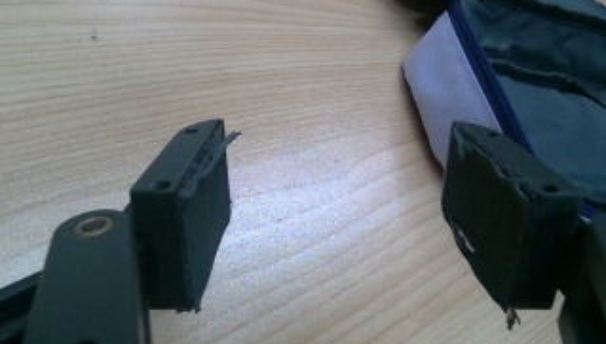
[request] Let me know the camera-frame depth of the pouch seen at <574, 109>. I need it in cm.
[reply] 26.0 cm
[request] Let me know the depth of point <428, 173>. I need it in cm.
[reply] 19.5 cm
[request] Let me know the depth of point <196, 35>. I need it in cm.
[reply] 18.4 cm
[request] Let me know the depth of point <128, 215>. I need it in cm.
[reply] 7.7 cm
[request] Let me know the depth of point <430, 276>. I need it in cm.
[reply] 16.7 cm
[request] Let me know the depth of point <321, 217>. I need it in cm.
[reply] 16.2 cm
